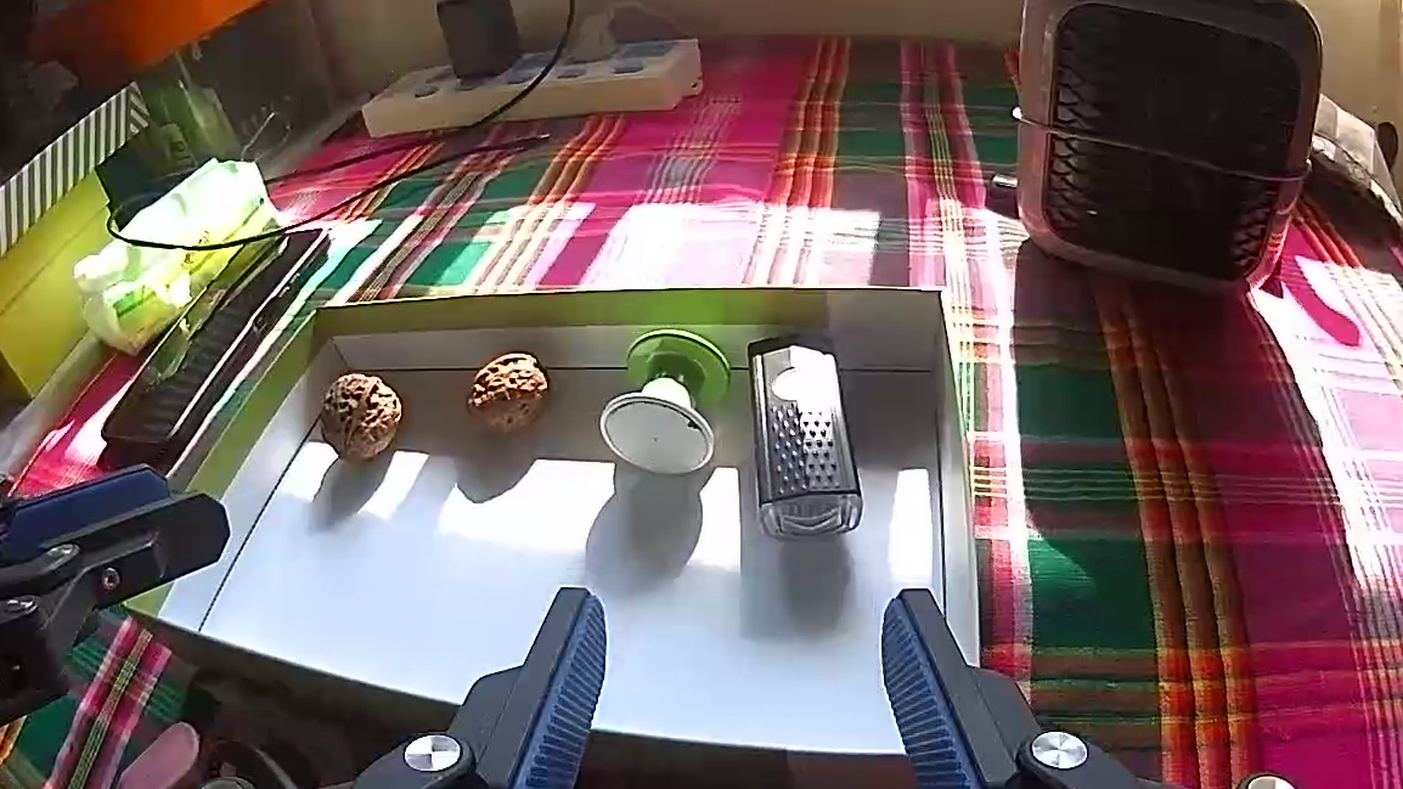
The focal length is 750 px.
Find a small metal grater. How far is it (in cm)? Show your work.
Location: (804, 439)
Edge pixels: (755, 443), (847, 437)
Apparent size = √((847 - 755)² + (443 - 437)²) = 92 px
Real size ≈ 2.6 cm
Depth = focal length × real size / apparent size = 750 × 2.6 / 92 = 21.2 cm
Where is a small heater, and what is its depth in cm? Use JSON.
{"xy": [1168, 117], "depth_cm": 21.8}
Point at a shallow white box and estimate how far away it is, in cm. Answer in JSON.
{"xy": [451, 579], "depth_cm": 21.2}
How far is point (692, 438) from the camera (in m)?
0.216
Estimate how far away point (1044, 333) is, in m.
0.260
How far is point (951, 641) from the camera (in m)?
0.101
